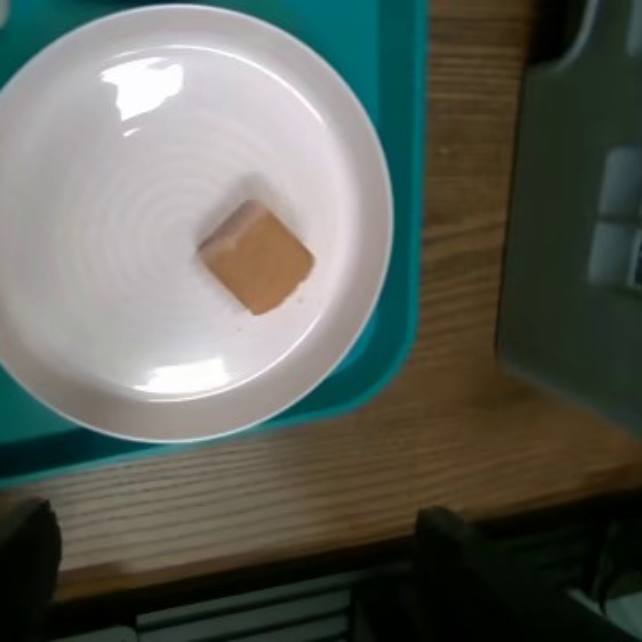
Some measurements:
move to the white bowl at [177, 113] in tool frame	Left 2.5 centimeters, up 4.4 centimeters, forward 18.7 centimeters.
